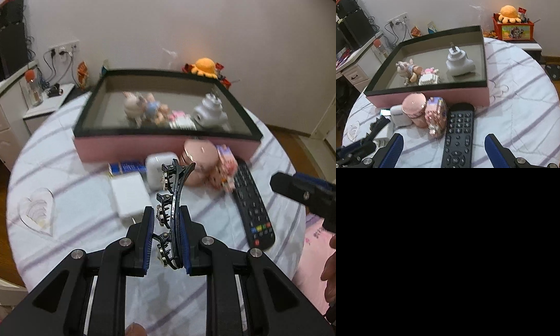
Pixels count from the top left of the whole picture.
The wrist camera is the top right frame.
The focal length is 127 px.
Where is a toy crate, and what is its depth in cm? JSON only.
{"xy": [514, 28], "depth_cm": 74.4}
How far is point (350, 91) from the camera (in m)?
1.530
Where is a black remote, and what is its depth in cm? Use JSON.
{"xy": [457, 151], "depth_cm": 17.1}
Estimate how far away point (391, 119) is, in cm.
24.9
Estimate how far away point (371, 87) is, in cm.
29.8
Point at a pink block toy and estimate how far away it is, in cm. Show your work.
Pixel: (436, 119)
Endpoints: (436, 97), (436, 137)
Size in pixels = 137 - 97 = 40 px
Actual size: about 6.3 cm
Depth = focal length * actual size / size in pixels = 127 * 6.3 / 40 = 20.0 cm
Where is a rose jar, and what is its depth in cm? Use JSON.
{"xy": [414, 109], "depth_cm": 19.9}
